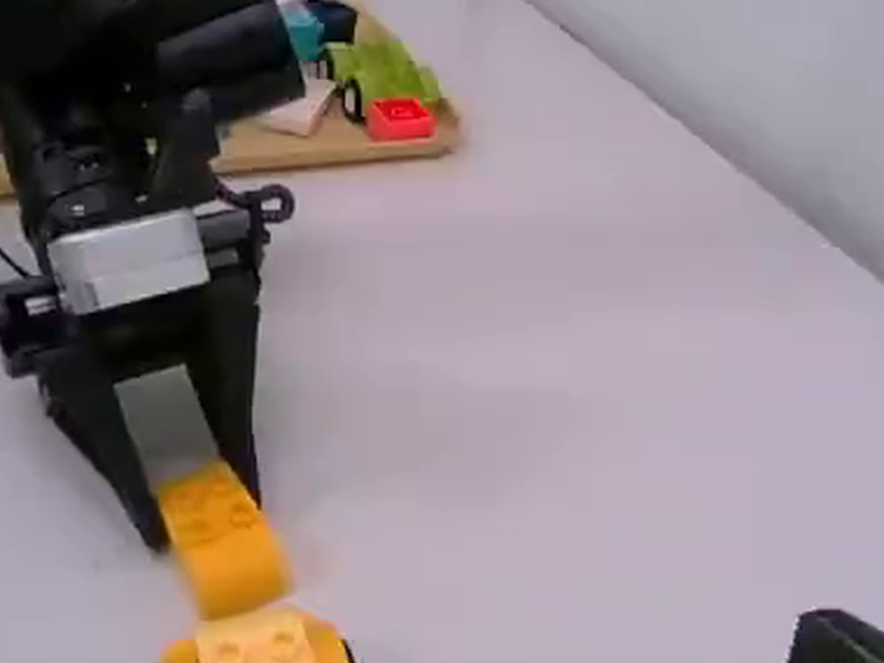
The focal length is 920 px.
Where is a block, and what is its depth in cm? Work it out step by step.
Pixel: (229, 554)
Endpoints: (179, 559), (267, 521)
Span in the image = sqrt((267 - 179)^2 + (559 - 521)^2) = 96 px
Real span: about 3.3 cm
Depth = focal length * real span / span in the image = 920 * 3.3 / 96 = 31.6 cm
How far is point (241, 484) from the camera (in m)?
0.341
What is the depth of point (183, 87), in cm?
35.1
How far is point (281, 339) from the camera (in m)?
0.439
